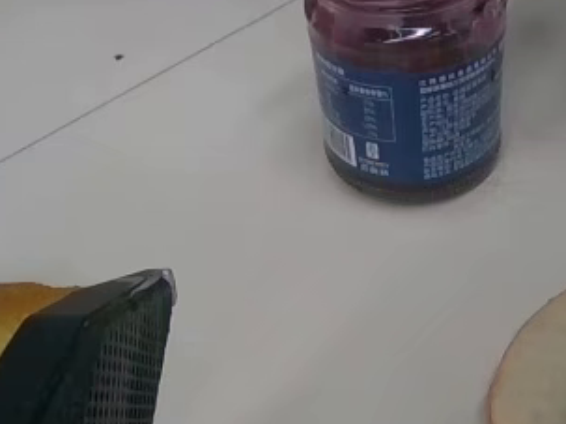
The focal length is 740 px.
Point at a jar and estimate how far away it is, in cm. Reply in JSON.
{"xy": [408, 36], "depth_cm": 18.7}
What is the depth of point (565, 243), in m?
0.22
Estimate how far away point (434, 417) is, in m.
0.18
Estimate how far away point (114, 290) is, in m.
0.09
